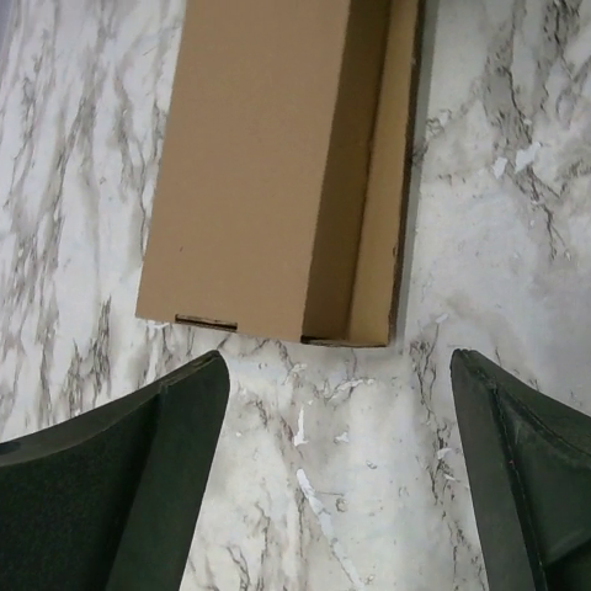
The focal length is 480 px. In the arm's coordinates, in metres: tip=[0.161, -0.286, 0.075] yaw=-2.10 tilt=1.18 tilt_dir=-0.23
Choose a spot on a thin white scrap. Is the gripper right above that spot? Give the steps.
Thin white scrap: at (324, 517)
Spot straight below the gripper: (439, 371)
Error right in the image ≈ -0.062 m
Error up in the image ≈ -0.066 m
Image right, in the arm's axes = (cos(yaw), sin(yaw)) = (cos(-2.10), sin(-2.10)) = (-0.505, -0.863)
Image up, in the arm's axes = (-sin(yaw), cos(yaw)) = (0.863, -0.505)
Move = error right * image right + error up * image up = -0.062 * (-0.505, -0.863) + (-0.066) * (0.863, -0.505) = (-0.026, 0.087) m
Goal = tip + move = (0.161, -0.286) + (-0.026, 0.087) = (0.135, -0.199) m
Length of the move = sqrt((-0.026)^2 + 0.087^2) = 0.091 m
Lined up (within 0.02 m)? 0.091 >= 0.02, so no
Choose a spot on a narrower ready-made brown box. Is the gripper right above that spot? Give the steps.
Narrower ready-made brown box: at (275, 243)
Spot straight below the gripper: (439, 371)
Error right in the image ≈ -0.063 m
Error up in the image ≈ 0.060 m
Image right, in the arm's axes = (cos(yaw), sin(yaw)) = (cos(-2.10), sin(-2.10)) = (-0.505, -0.863)
Image up, in the arm's axes = (-sin(yaw), cos(yaw)) = (0.863, -0.505)
Move = error right * image right + error up * image up = -0.063 * (-0.505, -0.863) + 0.060 * (0.863, -0.505) = (0.084, 0.024) m
Goal = tip + move = (0.161, -0.286) + (0.084, 0.024) = (0.245, -0.262) m
Length of the move = sqrt(0.084^2 + 0.024^2) = 0.087 m
Lined up (within 0.02 m)? 0.087 >= 0.02, so no
